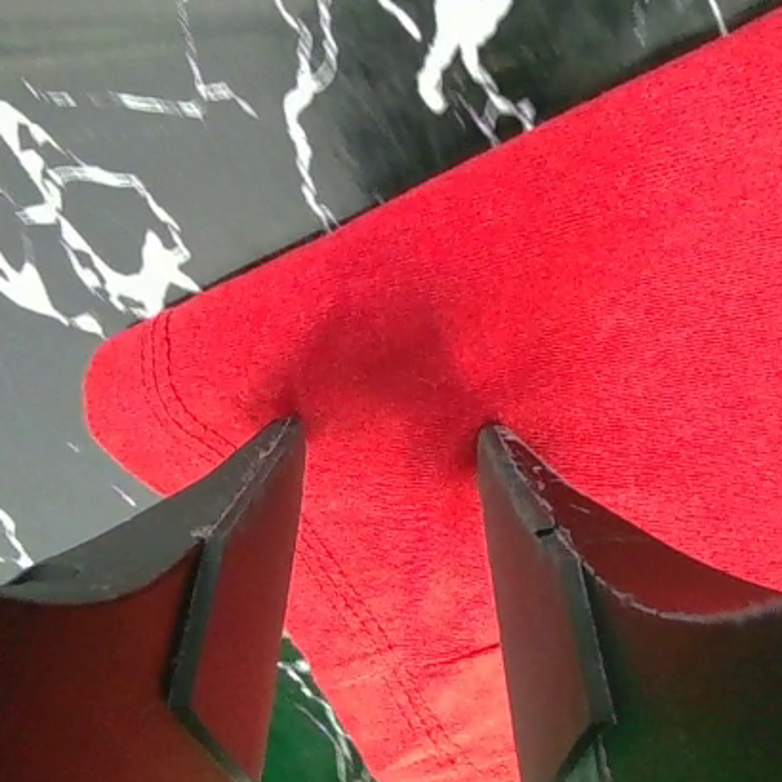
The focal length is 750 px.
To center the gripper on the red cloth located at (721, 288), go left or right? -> right
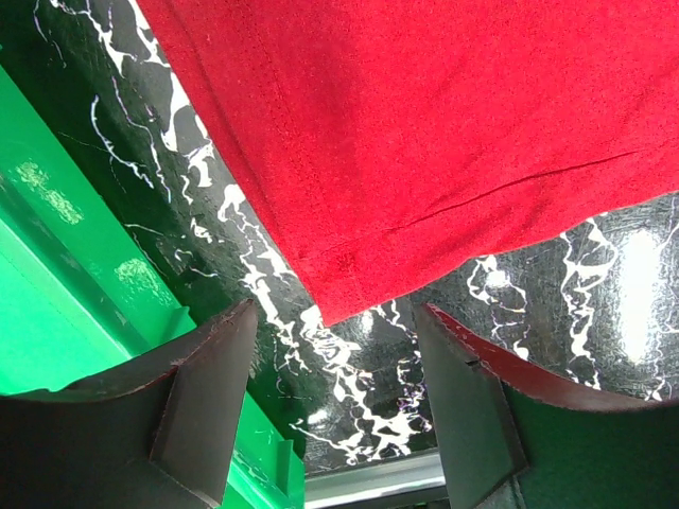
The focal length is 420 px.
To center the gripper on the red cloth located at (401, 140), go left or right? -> right
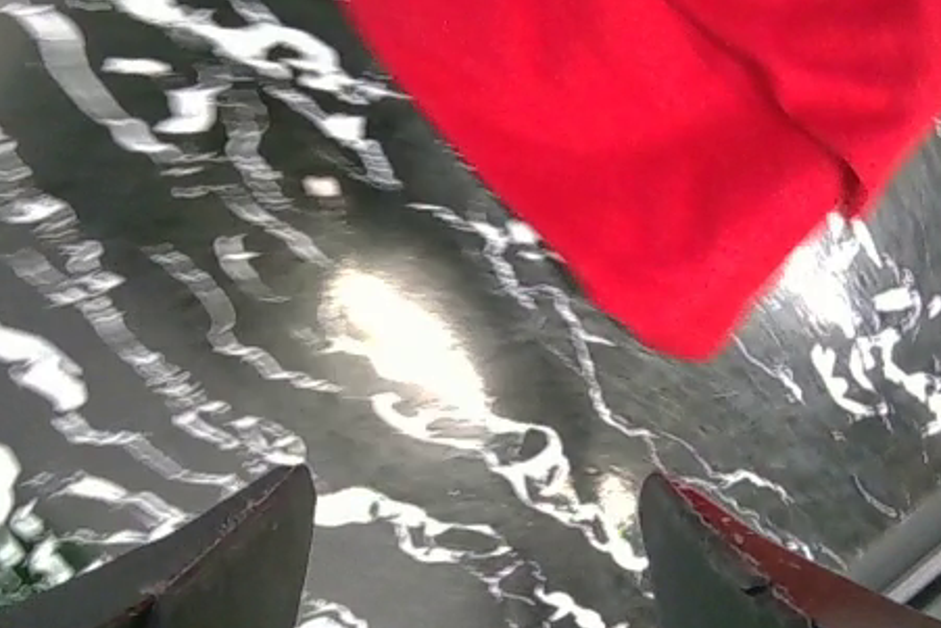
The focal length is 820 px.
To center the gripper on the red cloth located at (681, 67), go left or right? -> right
